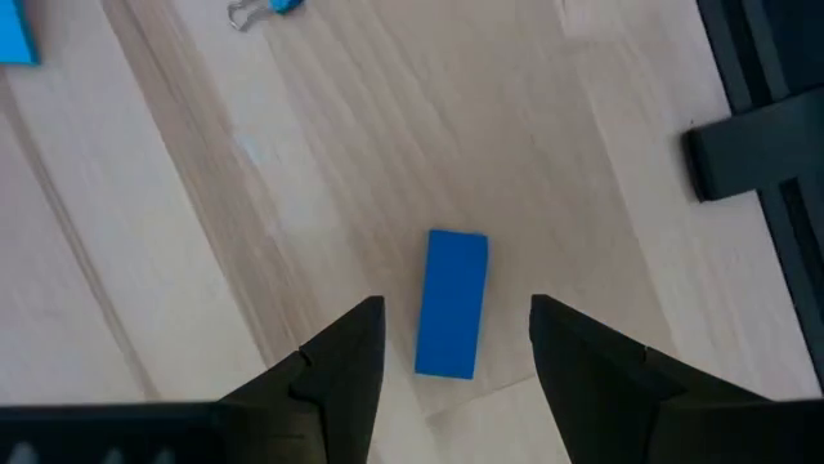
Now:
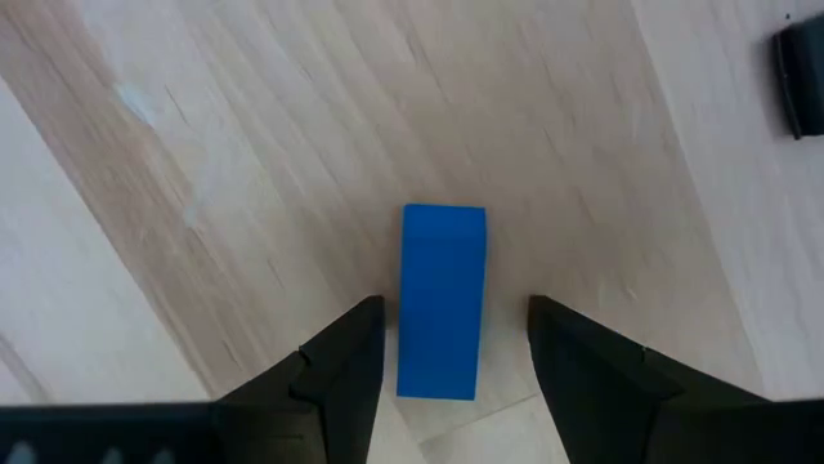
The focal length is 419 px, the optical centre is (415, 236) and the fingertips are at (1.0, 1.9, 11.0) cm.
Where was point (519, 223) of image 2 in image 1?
[510, 247]
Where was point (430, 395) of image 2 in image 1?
[439, 373]
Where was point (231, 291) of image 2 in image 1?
[294, 286]
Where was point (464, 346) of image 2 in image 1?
[467, 330]
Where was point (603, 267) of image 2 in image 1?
[568, 280]
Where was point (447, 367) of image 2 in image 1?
[453, 351]
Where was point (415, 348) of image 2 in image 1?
[430, 331]
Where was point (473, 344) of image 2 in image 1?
[473, 333]
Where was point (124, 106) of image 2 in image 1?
[237, 148]
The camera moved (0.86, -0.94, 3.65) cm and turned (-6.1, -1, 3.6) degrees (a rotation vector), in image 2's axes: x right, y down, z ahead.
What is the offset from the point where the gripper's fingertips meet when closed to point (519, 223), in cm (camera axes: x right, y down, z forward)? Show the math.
Match in image 1: (510, 247)
Lens distortion: small
Without the rotation = (510, 247) rotated by (6.1, 1, -3.6) degrees = (517, 196)
Disparity in y = 196 - 223 = -27 px
Pixels from centre = 196 - 236 = -40 px
Depth = (focal length * move down - pixels from centre * move ahead) / disparity = (419 * (-0.94) - (-40) * 3.65) / (-27) = (-393.86 - (-146)) / (-27) = -247.86 / (-27) = 9.2 cm
Right of the camera = (x - centre x) * depth / focal length = (519 - 415) * 9.2 / 419 = 2.3 cm
Down from the camera = (y - centre y) * depth / focal length = (223 - 236) * 9.2 / 419 = -0.3 cm
From the fingertips = (right, down, depth) - fingertips = (2.3, -0.3, 9.2) - (1.0, 1.9, 11.0) = (1.3, -2.2, -1.8) cm
Between the fingers? no
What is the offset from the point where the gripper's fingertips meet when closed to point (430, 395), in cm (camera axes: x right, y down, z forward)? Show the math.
Match in image 1: (439, 373)
Lens distortion: small
Without the rotation = (439, 373) rotated by (6.1, 1, -3.6) degrees = (453, 323)
Disparity in y = 323 - 395 = -72 px
Pixels from centre = 323 - 236 = 87 px
Depth = (focal length * move down - pixels from centre * move ahead) / disparity = (419 * (-0.94) - 87 * 3.65) / (-72) = (-393.86 - 317.55) / (-72) = -711.41 / (-72) = 9.9 cm
Right of the camera = (x - centre x) * depth / focal length = (430 - 415) * 9.9 / 419 = 0.4 cm
Down from the camera = (y - centre y) * depth / focal length = (395 - 236) * 9.9 / 419 = 3.8 cm
From the fingertips = (right, down, depth) - fingertips = (0.4, 3.8, 9.9) - (1.0, 1.9, 11.0) = (-0.6, 1.9, -1.1) cm
Between the fingers? maybe
